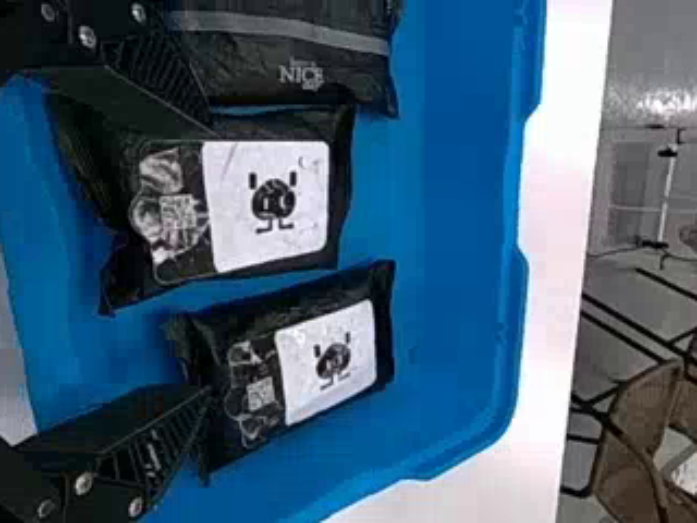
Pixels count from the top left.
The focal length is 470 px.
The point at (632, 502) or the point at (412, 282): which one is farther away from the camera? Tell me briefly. My answer is the point at (632, 502).
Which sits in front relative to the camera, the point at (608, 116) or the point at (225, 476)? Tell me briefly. The point at (225, 476) is nearer.
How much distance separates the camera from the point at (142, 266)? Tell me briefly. 191 mm.
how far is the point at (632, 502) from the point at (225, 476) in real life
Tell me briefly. Close to 1579 mm.
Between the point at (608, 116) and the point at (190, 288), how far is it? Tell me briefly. Around 1913 mm, point to point.
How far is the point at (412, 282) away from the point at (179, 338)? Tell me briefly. Estimated: 162 mm.
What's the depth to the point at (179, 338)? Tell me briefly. It's 218 mm away.
